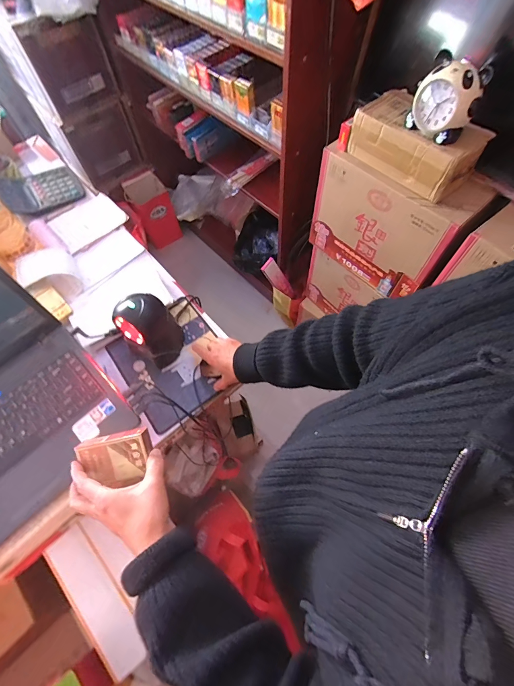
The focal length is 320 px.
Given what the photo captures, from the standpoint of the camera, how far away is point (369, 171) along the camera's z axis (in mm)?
752

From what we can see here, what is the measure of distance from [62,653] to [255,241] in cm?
164.2

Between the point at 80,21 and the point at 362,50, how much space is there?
1140 millimetres

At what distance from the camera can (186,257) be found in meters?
2.03

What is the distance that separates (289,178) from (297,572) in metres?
1.06

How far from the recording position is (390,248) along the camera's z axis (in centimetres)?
82.1

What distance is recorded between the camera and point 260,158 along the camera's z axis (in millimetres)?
1261

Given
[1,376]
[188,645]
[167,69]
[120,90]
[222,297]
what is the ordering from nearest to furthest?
[188,645] → [1,376] → [167,69] → [120,90] → [222,297]

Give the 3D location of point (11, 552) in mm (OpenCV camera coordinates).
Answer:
(-381, 324, 498)

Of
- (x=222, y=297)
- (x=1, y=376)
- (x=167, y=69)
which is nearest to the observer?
(x=1, y=376)

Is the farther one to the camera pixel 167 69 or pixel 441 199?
pixel 167 69

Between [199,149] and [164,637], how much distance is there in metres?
1.46

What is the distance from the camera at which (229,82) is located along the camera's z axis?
0.96 m

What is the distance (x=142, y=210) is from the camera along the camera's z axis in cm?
173.7

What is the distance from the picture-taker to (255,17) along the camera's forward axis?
2.481 feet

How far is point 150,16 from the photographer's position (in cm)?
108.0

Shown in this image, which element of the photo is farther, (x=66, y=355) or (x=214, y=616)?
(x=66, y=355)

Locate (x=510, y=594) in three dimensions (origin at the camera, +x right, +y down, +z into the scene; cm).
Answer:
(11.7, 11.6, 14.8)

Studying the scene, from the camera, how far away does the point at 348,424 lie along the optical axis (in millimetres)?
316

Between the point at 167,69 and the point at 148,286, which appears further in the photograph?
the point at 167,69

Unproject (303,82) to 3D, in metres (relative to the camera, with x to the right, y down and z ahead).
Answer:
(0.117, -0.654, 0.807)

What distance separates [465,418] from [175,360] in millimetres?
575

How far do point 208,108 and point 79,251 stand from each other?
0.69 metres
